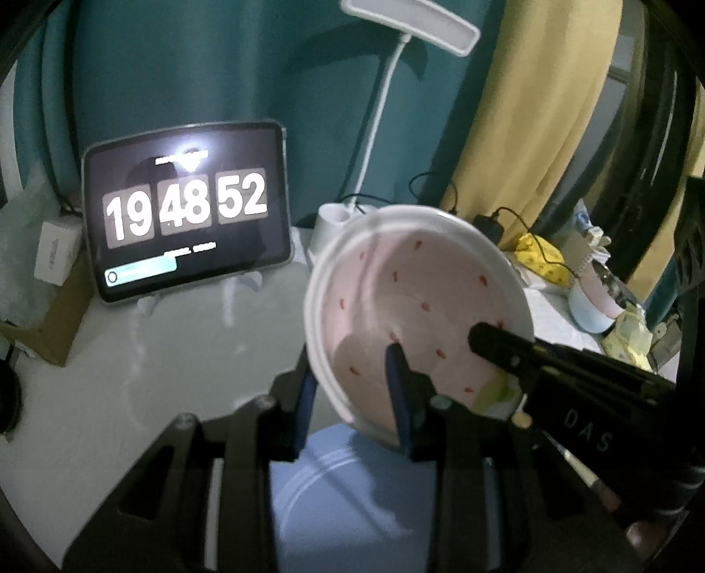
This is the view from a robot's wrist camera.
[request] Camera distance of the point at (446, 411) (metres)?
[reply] Close to 0.071 metres.
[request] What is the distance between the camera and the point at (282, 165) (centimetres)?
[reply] It's 29.3 centimetres away.
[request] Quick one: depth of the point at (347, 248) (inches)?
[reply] It's roughly 5.1 inches from the lens.
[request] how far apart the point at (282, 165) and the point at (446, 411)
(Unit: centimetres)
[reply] Roughly 30.5 centimetres in a straight line.
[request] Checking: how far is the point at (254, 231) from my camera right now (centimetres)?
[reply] The camera is 29.4 centimetres from the point at (254, 231).
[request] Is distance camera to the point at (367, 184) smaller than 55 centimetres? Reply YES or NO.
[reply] YES.
